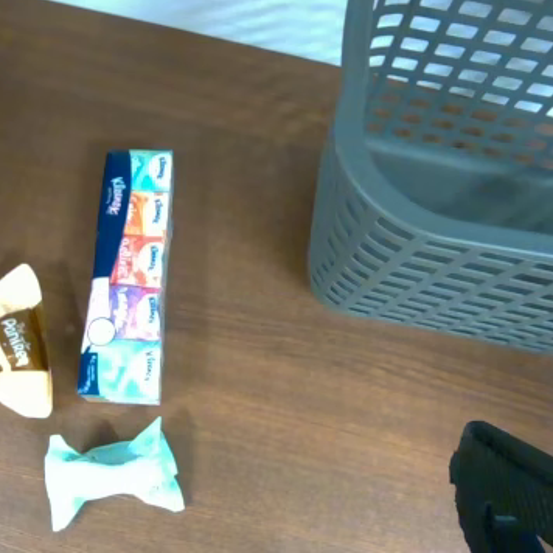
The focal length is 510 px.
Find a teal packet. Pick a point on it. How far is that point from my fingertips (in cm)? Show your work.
Where the fingertips would meet: at (207, 452), depth: about 9.5 cm
Teal packet: at (126, 468), depth: about 43.3 cm
Ahead = object depth - fingertip depth = 43.3 - 9.5 = 33.8 cm
Right of the fingertips: about -7.3 cm
Down from the fingertips: about 13.3 cm
Straight-line distance = sqrt(ahead^2 + right^2 + down^2) = sqrt(33.8^2 + (-7.3)^2 + 13.3^2) = 37.0 cm
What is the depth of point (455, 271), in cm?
34.9
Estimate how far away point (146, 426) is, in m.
0.50
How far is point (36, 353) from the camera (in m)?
0.48
